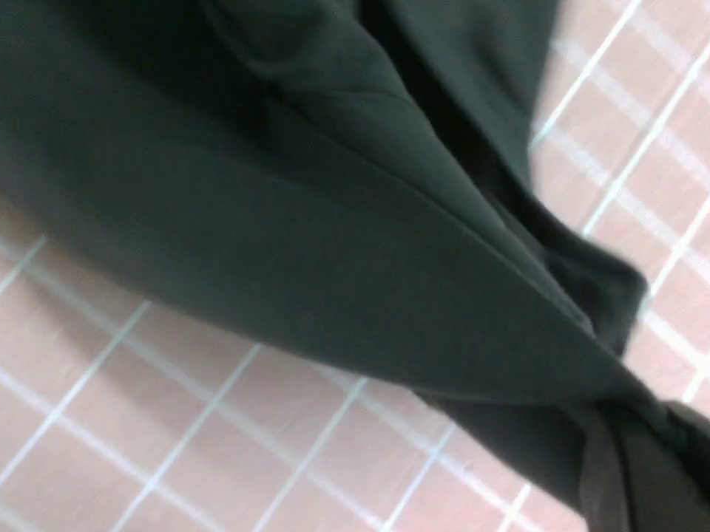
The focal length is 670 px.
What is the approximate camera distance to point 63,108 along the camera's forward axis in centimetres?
27.0

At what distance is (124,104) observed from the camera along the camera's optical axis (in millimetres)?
271

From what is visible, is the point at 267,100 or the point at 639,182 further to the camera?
the point at 639,182

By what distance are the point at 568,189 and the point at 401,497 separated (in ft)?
0.590

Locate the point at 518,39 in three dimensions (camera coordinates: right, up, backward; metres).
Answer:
(0.083, 0.114, -0.337)

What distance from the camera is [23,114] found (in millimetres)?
272

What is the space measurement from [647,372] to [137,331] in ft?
0.845

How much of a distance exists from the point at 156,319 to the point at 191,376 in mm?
30

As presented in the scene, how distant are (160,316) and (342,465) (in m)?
0.107

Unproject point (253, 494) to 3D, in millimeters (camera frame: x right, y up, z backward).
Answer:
(-46, -103, -304)

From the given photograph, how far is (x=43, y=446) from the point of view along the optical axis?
0.289 metres

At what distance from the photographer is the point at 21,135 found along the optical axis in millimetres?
273

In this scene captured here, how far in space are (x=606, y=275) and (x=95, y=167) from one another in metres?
0.240

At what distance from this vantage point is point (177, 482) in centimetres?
29.8

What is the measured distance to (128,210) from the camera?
266 millimetres

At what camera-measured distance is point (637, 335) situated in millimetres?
351

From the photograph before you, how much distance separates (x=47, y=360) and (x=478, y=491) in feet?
0.673

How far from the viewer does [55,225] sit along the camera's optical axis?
0.283 m

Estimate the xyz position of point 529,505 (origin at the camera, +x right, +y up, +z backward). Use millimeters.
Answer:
(86, -118, -326)

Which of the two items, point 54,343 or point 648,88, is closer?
point 54,343
